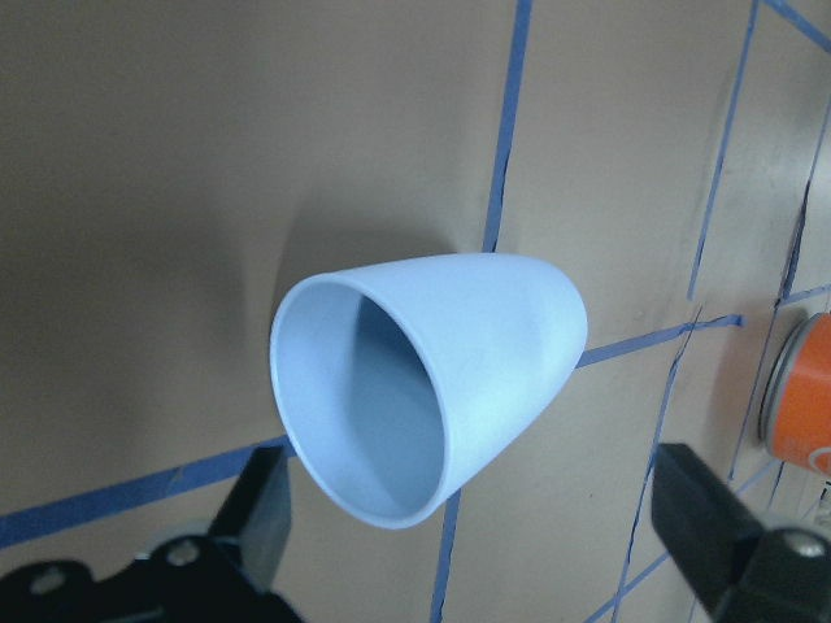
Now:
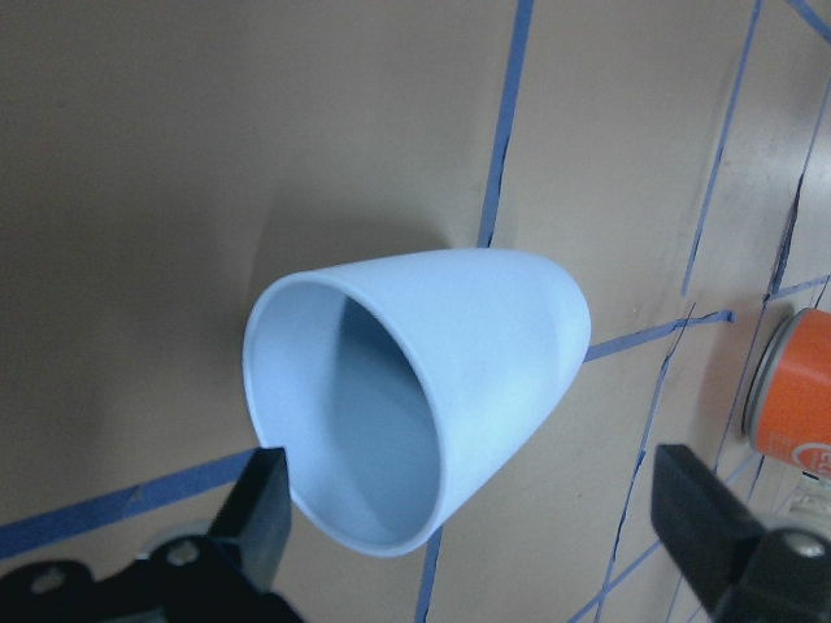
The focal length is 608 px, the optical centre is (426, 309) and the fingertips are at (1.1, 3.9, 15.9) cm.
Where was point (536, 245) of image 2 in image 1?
[539, 252]
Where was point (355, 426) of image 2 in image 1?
[369, 414]
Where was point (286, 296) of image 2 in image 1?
[308, 296]
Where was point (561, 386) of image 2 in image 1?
[559, 378]
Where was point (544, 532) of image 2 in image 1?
[556, 530]
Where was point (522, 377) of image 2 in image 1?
[521, 367]
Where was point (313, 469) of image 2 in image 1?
[333, 453]
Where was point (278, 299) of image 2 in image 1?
[301, 298]
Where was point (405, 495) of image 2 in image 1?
[416, 472]
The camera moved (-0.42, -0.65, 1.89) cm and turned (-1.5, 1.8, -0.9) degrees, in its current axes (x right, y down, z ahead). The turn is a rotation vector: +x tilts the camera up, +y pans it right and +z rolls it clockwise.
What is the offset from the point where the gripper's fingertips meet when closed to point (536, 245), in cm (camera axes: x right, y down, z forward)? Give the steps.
Same point in image 1: (539, 252)
Lens distortion: small, but the shift is too small to rely on once the turn is undone
Depth by eye ≈ 28.6 cm
Right of the camera = (x − centre x) × depth / focal length = (536 − 426) × 28.6 / 608 = 5.2 cm
Down from the camera = (y − centre y) × depth / focal length = (245 − 309) × 28.6 / 608 = -3.0 cm
From the fingertips = (right, down, depth) − fingertips = (5.2, -3.0, 28.6) − (1.1, 3.9, 15.9) = (4.1, -6.9, 12.7) cm
Between the fingers? no
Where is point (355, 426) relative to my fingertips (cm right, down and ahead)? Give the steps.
Same point in image 1: (369, 414)
Lens distortion: small
Without the rotation = (369, 414) rotated by (1.5, -1.8, 0.9) degrees = (348, 397)
Shift in y = 397 − 426 = -29 px
Pixels from centre = 397 − 309 = 88 px
Depth = (focal length × move down − pixels from centre × move ahead) / shift = (608 × (-0.65) − 88 × 1.89) / (-29) = (-395.2 − 166.32) / (-29) = -561.52 / (-29) = 19.4 cm
Right of the camera = (x − centre x) × depth / focal length = (355 − 426) × 19.4 / 608 = -2.3 cm
Down from the camera = (y − centre y) × depth / focal length = (426 − 309) × 19.4 / 608 = 3.7 cm
From the fingertips = (right, down, depth) − fingertips = (-2.3, 3.7, 19.4) − (1.1, 3.9, 15.9) = (-3.4, -0.2, 3.5) cm
Between the fingers? no
